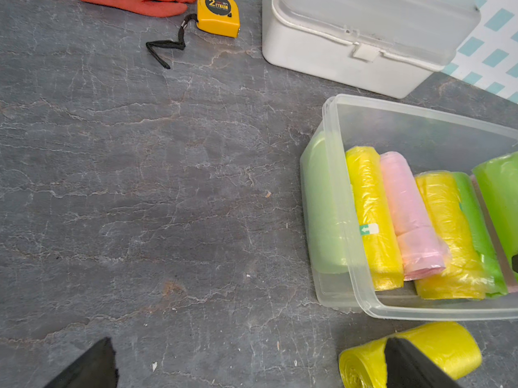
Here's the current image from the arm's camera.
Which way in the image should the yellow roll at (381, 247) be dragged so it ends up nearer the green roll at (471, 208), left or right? right
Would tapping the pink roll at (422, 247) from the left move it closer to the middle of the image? no
